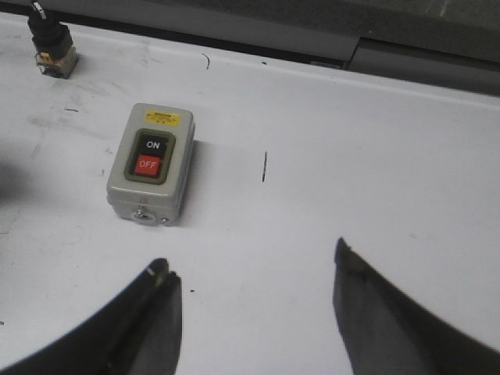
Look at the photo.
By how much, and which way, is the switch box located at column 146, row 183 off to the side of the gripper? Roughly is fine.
9 cm to the left

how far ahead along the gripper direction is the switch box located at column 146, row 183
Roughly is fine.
19 cm

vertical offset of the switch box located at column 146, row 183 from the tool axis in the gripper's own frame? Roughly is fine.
4 cm down

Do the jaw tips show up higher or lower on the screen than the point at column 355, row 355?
higher

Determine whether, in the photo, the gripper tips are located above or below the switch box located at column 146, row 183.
below

